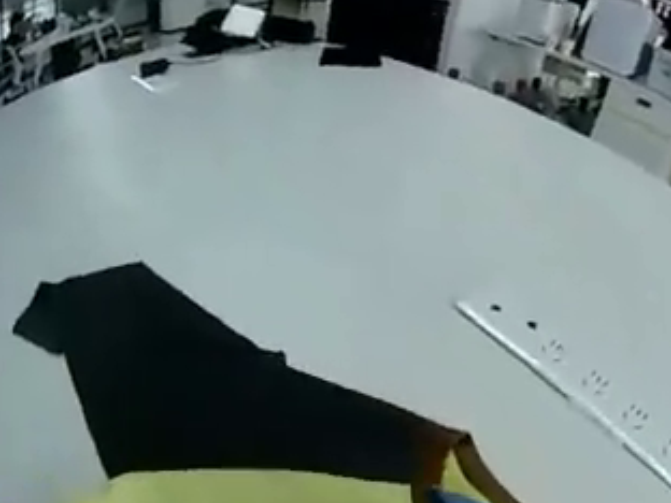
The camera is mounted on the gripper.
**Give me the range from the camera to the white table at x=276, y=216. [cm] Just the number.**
47.2

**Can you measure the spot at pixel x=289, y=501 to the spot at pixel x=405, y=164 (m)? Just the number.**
0.446

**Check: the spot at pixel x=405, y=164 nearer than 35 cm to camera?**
No.

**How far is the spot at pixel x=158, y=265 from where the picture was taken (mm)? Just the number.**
411

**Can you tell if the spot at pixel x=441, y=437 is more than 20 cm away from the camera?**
Yes.

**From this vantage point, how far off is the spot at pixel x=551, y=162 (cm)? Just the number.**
63.2

